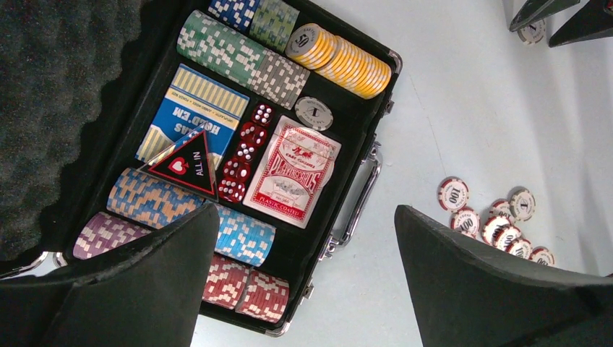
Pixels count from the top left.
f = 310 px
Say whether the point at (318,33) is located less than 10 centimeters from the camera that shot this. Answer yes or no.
No
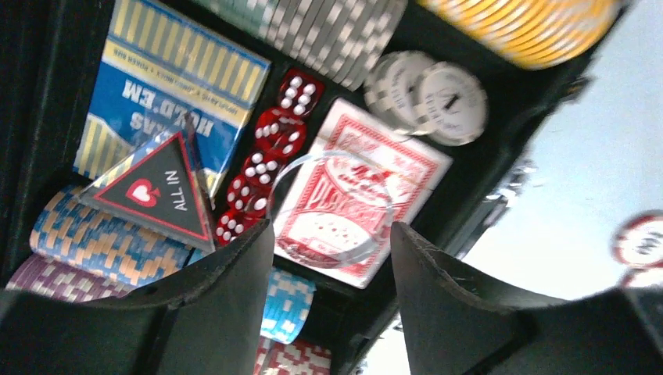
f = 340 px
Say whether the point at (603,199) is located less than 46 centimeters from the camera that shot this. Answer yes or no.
Yes
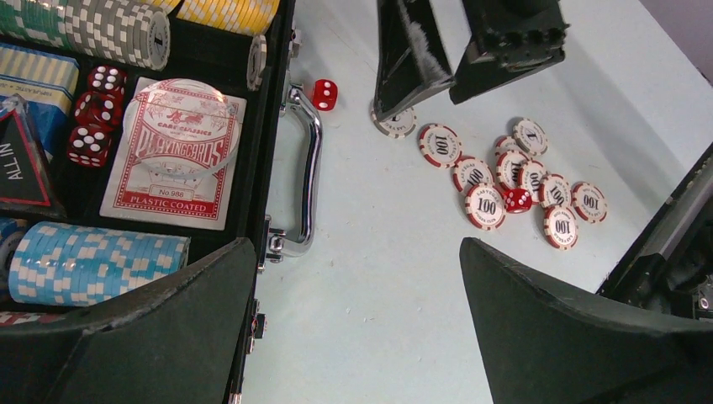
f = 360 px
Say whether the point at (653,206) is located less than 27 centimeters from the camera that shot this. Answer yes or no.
No
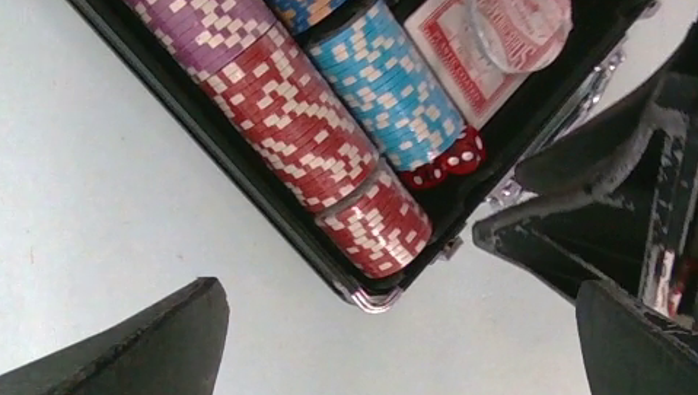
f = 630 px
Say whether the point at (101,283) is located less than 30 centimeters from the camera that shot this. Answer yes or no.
Yes
